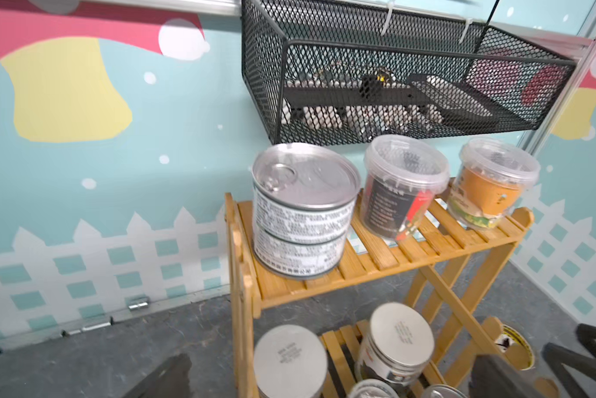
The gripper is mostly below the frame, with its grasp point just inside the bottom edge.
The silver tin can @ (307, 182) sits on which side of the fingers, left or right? Left
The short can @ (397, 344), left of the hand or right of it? Right
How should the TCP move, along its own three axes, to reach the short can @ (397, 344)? Right 3.4 inches / down 8.5 inches / forward 7.4 inches
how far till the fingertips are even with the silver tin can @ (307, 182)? 4.5 inches
